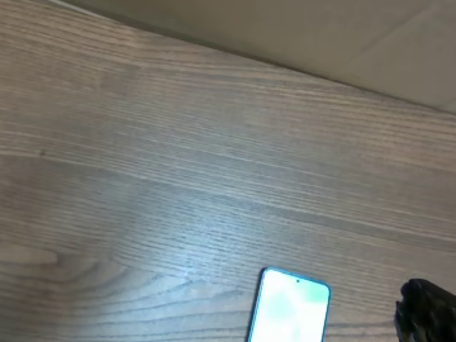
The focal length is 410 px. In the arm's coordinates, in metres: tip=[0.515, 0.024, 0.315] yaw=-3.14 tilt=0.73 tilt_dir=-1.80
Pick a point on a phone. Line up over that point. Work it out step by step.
Phone: at (289, 316)
Going straight down, the gripper lands at: (110, 269)
Offset right in the image ≈ 0.178 m
Offset up in the image ≈ -0.043 m
Image right, in the arm's axes = (cos(yaw), sin(yaw)) = (cos(-3.14), sin(-3.14)) = (-1.000, -0.002)
Image up, in the arm's axes = (-sin(yaw), cos(yaw)) = (0.002, -1.000)
Move = offset right * image right + offset up * image up = 0.178 * (-1.000, -0.002) + (-0.043) * (0.002, -1.000) = (-0.178, 0.043) m
New position = tip + move = (0.515, 0.024) + (-0.178, 0.043) = (0.337, 0.067) m
Distance to move = sqrt((-0.178)^2 + 0.043^2) = 0.183 m
Lined up already (within 0.02 m)? 0.183 >= 0.02, so no
